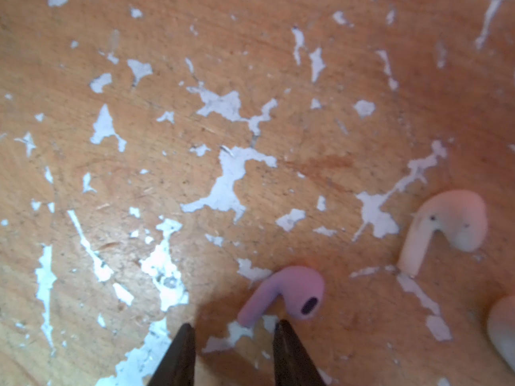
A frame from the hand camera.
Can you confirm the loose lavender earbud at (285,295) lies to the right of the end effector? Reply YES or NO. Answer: YES
